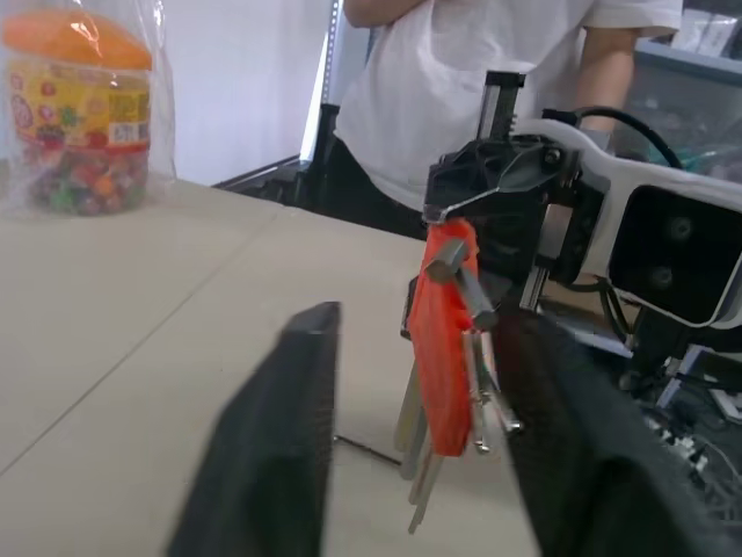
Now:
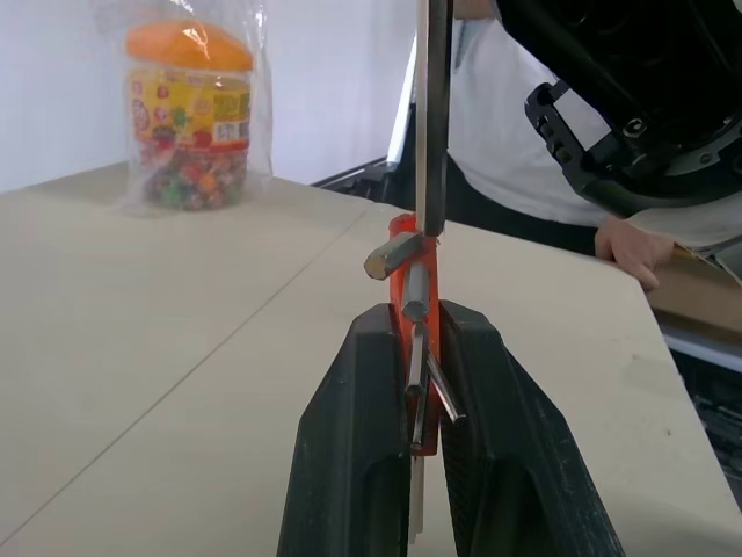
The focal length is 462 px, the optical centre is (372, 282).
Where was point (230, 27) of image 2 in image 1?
[124, 23]
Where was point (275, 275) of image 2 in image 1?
[179, 283]
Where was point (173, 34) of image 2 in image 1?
[58, 27]
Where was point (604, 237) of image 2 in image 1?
hidden
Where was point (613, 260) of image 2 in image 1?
hidden
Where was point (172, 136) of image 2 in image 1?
[60, 136]
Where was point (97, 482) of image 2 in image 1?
out of view
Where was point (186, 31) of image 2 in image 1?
[73, 25]
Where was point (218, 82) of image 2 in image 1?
[113, 82]
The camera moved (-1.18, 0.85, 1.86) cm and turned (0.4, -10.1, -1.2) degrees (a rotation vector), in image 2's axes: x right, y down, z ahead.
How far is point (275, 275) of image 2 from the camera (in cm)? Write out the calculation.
In image 1: (179, 283)
Lens distortion: small
Without the rotation = (179, 283) rotated by (-0.4, 10.1, 1.2) degrees = (269, 283)
Disparity in y = 283 - 275 = 8 px, too small to triangulate
Depth: about 49.3 cm
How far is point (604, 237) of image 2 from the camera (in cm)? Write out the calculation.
In image 1: hidden, so can't triangulate
Depth: about 71.9 cm
